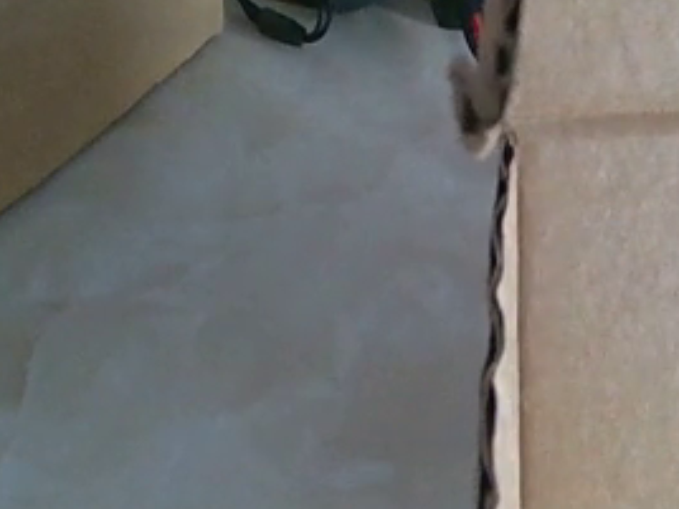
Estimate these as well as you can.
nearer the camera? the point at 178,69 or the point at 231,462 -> The point at 231,462
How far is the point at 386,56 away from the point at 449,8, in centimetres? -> Approx. 3.3 cm
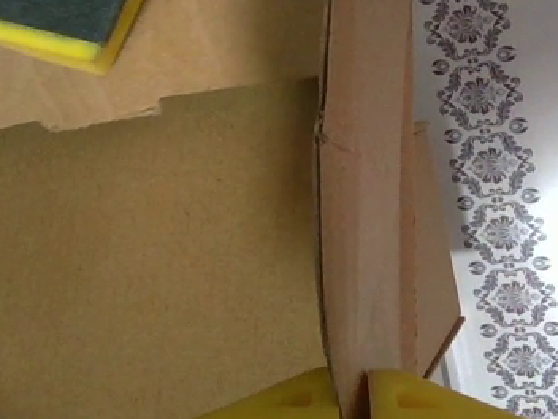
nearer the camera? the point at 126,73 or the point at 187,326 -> The point at 126,73
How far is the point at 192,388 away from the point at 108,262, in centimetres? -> Approx. 3.7 cm
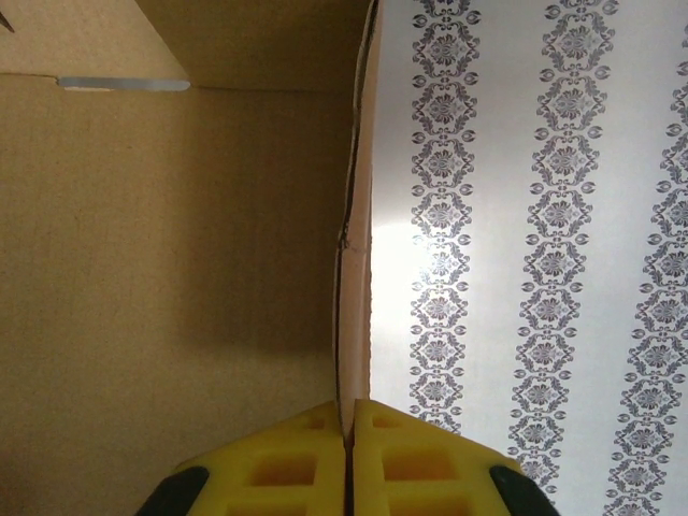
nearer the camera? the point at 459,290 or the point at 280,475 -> The point at 280,475
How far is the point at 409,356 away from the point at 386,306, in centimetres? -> Approx. 7.6 cm
